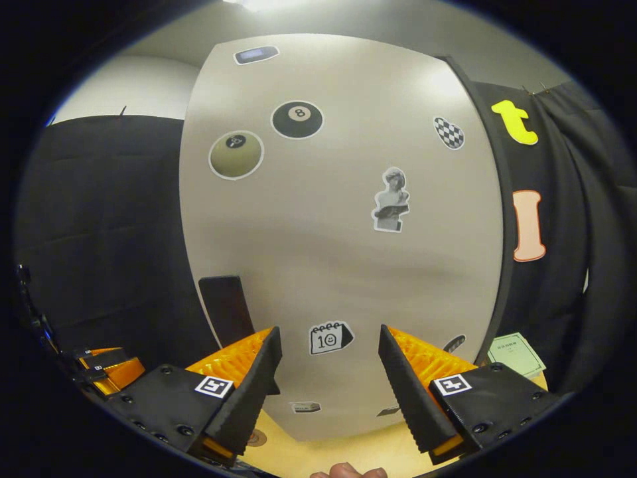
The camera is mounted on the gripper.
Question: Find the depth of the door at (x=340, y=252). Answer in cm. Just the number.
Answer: 17.1

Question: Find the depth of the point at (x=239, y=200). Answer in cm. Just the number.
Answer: 15.3

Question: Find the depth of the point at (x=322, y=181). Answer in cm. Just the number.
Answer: 16.4

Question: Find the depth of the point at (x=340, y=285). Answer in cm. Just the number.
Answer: 17.4

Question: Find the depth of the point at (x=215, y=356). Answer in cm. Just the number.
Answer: 9.4

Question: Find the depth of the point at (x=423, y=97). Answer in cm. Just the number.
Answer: 17.8

